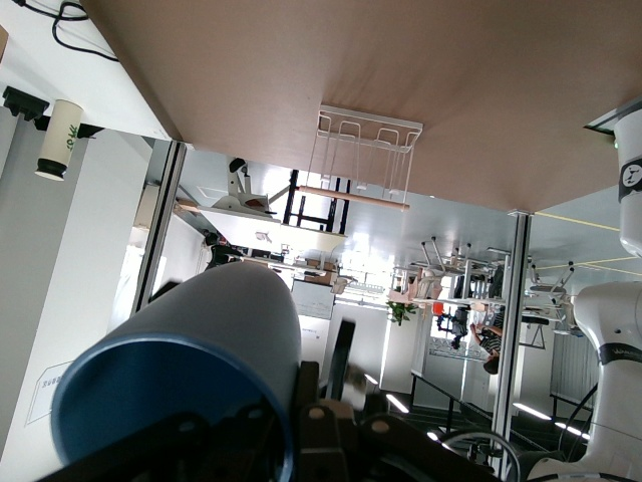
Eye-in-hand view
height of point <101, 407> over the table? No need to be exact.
470 mm
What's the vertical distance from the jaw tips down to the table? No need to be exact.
452 mm
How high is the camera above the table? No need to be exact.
416 mm
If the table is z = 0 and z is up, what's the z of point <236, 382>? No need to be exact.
460 mm
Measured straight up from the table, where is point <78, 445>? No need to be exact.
481 mm
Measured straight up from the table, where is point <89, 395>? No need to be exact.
464 mm
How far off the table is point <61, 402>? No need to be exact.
464 mm
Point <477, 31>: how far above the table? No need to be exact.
0 mm
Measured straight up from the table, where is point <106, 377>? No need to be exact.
460 mm
